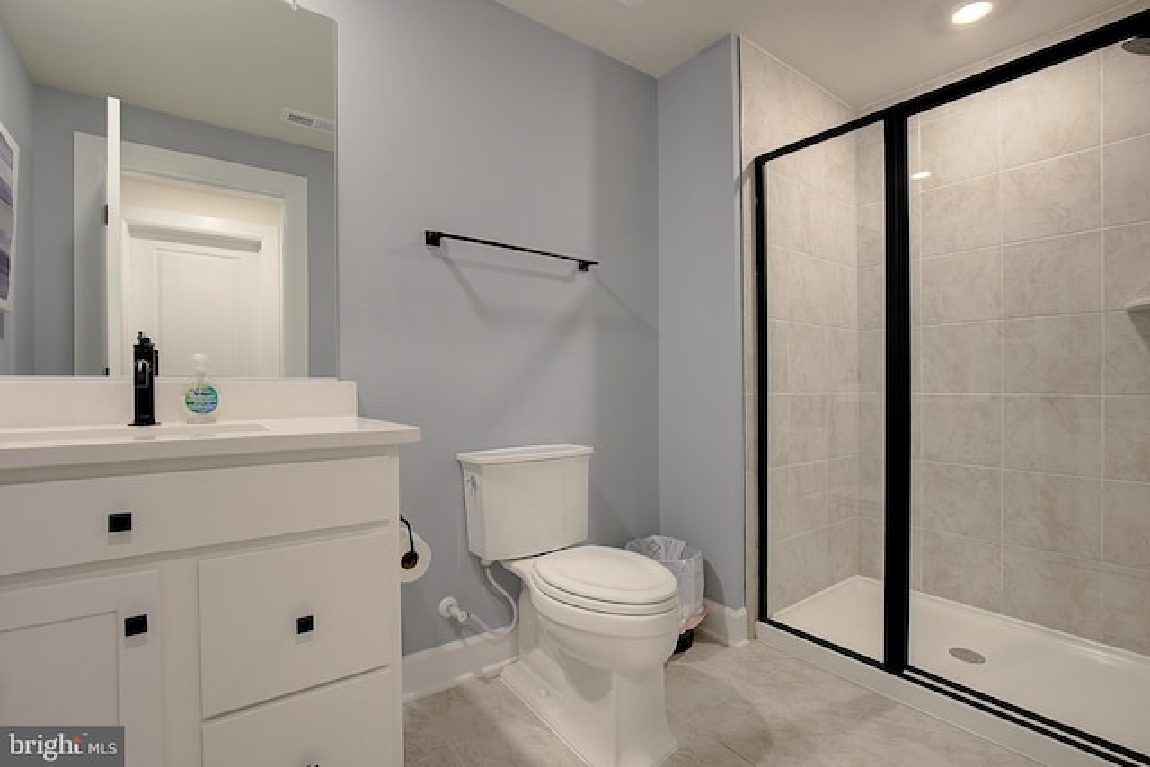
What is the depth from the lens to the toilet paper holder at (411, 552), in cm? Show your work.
Edge pixels: (402, 513), (404, 569)
True span across the view ≈ 15.7 cm
Apparent span = sqrt((404 - 402)^2 + (569 - 513)^2) = 56 px
Focal length ≈ 560 px
Depth = focal length * true span / apparent span = 560 * 15.7 / 56 = 157.0 cm
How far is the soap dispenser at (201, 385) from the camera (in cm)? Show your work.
Edge pixels: (202, 353), (201, 422)
True span across the view ≈ 16.8 cm
Apparent span = sqrt((202 - 201)^2 + (422 - 353)^2) = 69 px
Depth = focal length * true span / apparent span = 560 * 16.8 / 69 = 136.3 cm
